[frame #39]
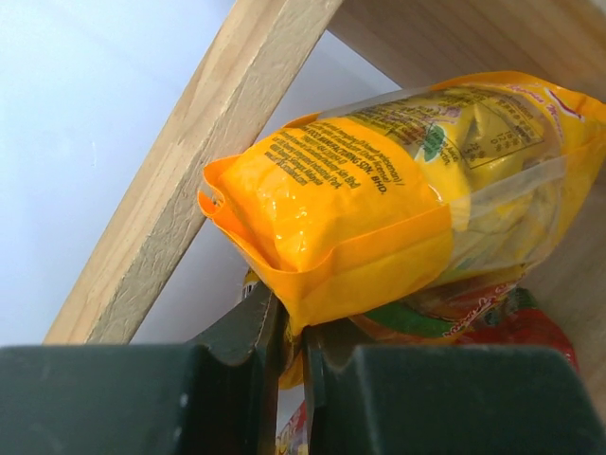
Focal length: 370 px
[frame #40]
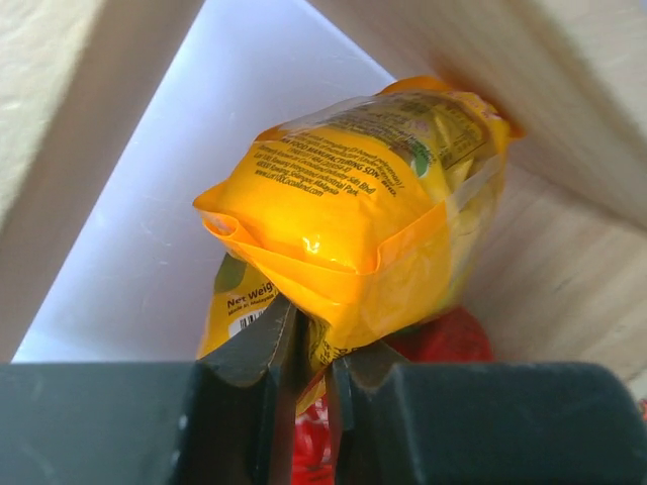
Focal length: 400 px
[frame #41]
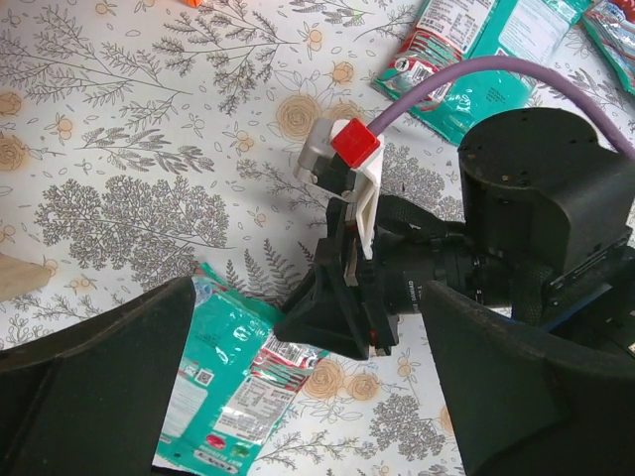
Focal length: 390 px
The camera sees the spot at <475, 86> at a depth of 33.2 centimetres.
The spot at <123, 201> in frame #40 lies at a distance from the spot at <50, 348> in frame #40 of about 18.6 centimetres.
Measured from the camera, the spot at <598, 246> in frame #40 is 18.3 centimetres away.
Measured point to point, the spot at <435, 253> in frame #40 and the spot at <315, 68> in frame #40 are 29.6 centimetres apart.
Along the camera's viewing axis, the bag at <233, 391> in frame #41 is 32.8 centimetres out.
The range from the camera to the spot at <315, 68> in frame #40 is 35.0 centimetres.
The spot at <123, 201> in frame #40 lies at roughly 36.0 centimetres from the camera.
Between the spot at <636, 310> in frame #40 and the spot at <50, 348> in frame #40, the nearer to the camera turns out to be the spot at <636, 310> in frame #40.
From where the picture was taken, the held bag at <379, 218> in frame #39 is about 9.4 centimetres away.
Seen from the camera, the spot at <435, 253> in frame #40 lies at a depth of 10.3 centimetres.
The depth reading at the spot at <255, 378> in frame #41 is 32.9 centimetres.
